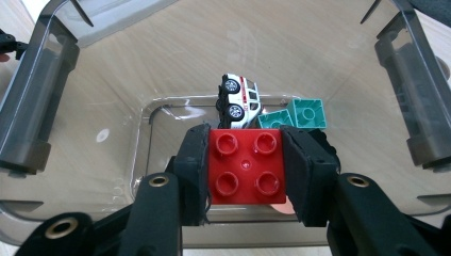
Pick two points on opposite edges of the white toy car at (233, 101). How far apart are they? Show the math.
Physical size ≈ 4.2 cm
Edge pixels: (217, 101), (259, 101)
Size in pixels = 259 − 217 = 42 px
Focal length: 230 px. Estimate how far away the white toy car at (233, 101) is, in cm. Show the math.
Depth = focal length × physical size ÷ size in pixels = 230 × 4.2 ÷ 42 = 23.0 cm
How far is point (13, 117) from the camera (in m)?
0.120
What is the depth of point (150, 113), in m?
0.262
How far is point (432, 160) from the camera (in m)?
0.122
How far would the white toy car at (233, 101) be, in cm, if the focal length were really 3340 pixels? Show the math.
Depth = focal length × physical size ÷ size in pixels = 3340 × 4.2 ÷ 42 = 334.0 cm
